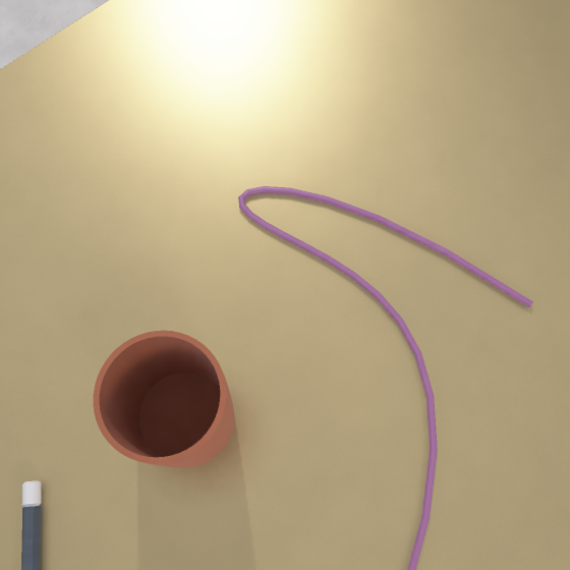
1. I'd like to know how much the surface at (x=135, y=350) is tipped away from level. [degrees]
89 deg
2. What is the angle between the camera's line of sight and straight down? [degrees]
17 deg
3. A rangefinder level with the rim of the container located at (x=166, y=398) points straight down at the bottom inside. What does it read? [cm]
5.8 cm
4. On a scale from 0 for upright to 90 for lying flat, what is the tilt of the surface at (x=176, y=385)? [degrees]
90 deg
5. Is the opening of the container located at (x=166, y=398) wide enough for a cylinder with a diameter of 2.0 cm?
yes
